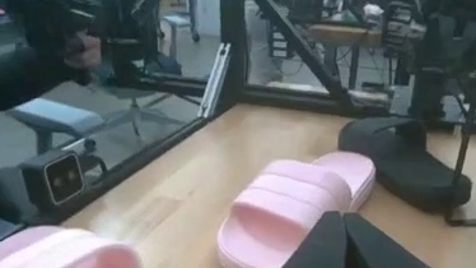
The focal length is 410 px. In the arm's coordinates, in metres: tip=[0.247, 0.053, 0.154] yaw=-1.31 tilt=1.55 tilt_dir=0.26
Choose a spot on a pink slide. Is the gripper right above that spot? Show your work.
Pink slide: pixel (298, 189)
Going straight down, the gripper lands: below the image
Offset right in the image ≈ -0.008 m
Offset up in the image ≈ 0.244 m
Image right, in the arm's axes = (cos(yaw), sin(yaw)) = (cos(-1.31), sin(-1.31)) = (0.258, -0.966)
Image up, in the arm's axes = (-sin(yaw), cos(yaw)) = (0.966, 0.258)
Move = offset right × image right + offset up × image up = -0.008 × (0.258, -0.966) + 0.244 × (0.966, 0.258) = (0.234, 0.071) m
Target = tip + move = (0.247, 0.053) + (0.234, 0.071) = (0.481, 0.124) m
Length of the move = √(0.234² + 0.071²) = 0.245 m
Lined up (within 0.02 m)? 0.245 ≥ 0.02, so no
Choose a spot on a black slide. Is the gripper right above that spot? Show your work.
Black slide: pixel (390, 138)
Going straight down, the gripper lands: below the image
Offset right in the image ≈ 0.109 m
Offset up in the image ≈ 0.419 m
Image right, in the arm's axes = (cos(yaw), sin(yaw)) = (cos(-1.31), sin(-1.31)) = (0.258, -0.966)
Image up, in the arm's axes = (-sin(yaw), cos(yaw)) = (0.966, 0.258)
Move = offset right × image right + offset up × image up = 0.109 × (0.258, -0.966) + 0.419 × (0.966, 0.258) = (0.433, 0.003) m
Target = tip + move = (0.247, 0.053) + (0.433, 0.003) = (0.680, 0.056) m
Length of the move = √(0.433² + 0.003²) = 0.433 m
Lined up (within 0.02 m)? 0.433 ≥ 0.02, so no
